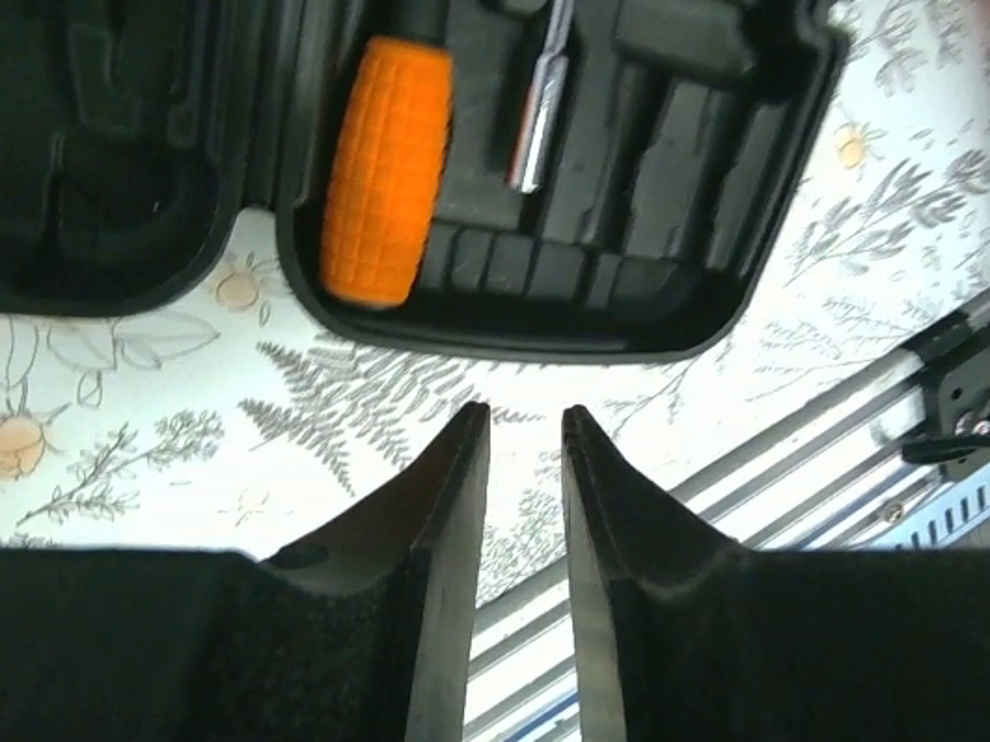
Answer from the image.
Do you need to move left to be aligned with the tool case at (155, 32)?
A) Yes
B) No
A)
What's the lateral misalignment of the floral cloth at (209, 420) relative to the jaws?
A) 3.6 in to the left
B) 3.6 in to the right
A)
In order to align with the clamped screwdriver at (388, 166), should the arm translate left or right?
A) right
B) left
B)
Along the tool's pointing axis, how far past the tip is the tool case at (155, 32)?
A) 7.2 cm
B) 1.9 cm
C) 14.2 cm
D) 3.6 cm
A)
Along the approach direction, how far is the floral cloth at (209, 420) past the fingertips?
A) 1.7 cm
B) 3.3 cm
B)
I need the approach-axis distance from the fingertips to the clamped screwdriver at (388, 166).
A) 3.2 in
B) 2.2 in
B)
